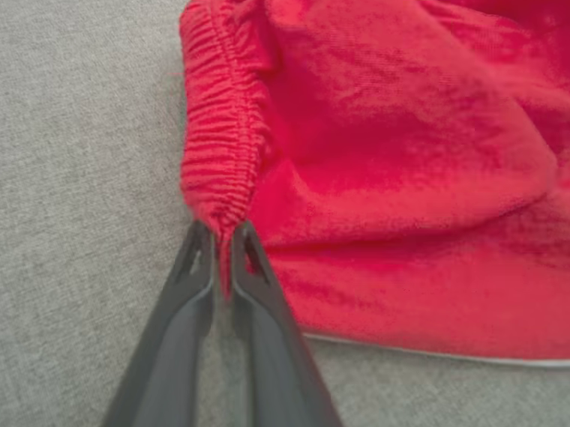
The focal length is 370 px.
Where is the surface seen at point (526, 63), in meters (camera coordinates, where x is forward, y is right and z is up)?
(0.151, 0.088, 0.056)

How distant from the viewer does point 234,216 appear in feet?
0.31

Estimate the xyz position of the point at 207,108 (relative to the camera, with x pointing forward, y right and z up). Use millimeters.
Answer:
(105, -23, 31)

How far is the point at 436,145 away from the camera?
0.12m

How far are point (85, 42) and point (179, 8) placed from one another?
0.188ft

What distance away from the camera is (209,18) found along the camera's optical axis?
0.361 ft

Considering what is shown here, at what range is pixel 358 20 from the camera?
0.361 ft

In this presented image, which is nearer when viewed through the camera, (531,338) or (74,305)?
(74,305)

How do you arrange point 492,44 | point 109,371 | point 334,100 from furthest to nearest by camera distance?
1. point 492,44
2. point 334,100
3. point 109,371

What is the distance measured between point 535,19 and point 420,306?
12.4 centimetres

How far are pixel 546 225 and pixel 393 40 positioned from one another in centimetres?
7.6

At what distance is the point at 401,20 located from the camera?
0.11 metres

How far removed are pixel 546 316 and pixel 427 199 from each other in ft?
0.17

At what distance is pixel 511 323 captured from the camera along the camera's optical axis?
0.12m

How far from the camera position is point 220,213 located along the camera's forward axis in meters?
0.10

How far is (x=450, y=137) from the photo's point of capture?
0.396ft

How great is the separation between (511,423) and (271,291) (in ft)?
0.32

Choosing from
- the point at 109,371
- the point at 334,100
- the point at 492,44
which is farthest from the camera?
the point at 492,44

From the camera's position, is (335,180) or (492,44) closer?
(335,180)

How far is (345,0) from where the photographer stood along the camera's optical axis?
11.0 centimetres

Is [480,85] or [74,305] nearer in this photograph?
[74,305]

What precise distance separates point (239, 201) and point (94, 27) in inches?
5.49

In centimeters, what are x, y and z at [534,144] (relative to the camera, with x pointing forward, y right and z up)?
(12.6, 7.5, 2.1)
